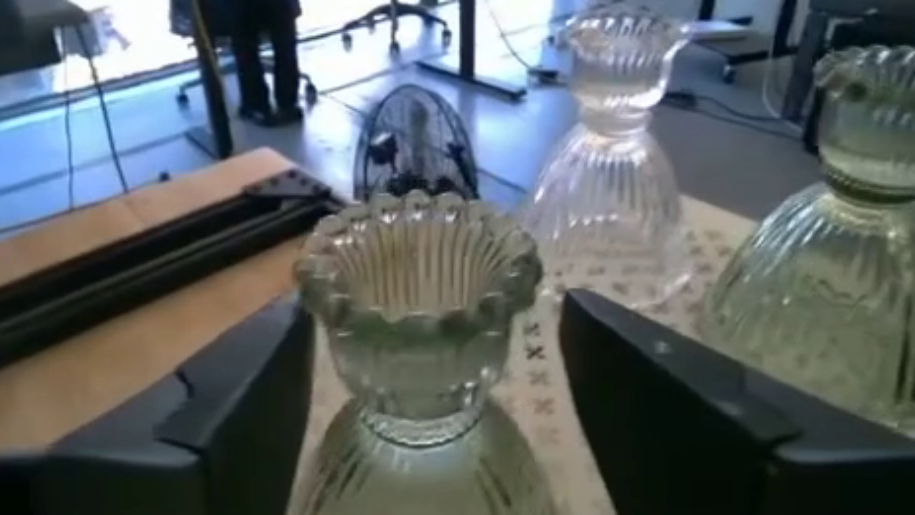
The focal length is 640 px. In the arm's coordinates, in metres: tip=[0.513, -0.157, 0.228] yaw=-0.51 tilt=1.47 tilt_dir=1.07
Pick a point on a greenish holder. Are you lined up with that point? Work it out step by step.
Greenish holder: at (417, 342)
Going straight down, the gripper lands at: (457, 407)
Error right in the image ≈ -0.006 m
Error up in the image ≈ -0.009 m (as if seen from straight overhead; perspective puts the point's pixel above the landing spot)
Image right, in the arm's axes = (cos(yaw), sin(yaw)) = (cos(-0.51), sin(-0.51)) = (0.873, -0.488)
Image up, in the arm's axes = (-sin(yaw), cos(yaw)) = (0.488, 0.873)
Move = error right × image right + error up × image up = -0.006 × (0.873, -0.488) + (-0.009) × (0.488, 0.873) = (-0.010, -0.005) m
New position = tip + move = (0.513, -0.157) + (-0.010, -0.005) = (0.503, -0.162) m
Distance to move = √((-0.010)² + (-0.005)²) = 0.011 m
Lined up (within 0.02 m)? 0.011 < 0.02, so yes
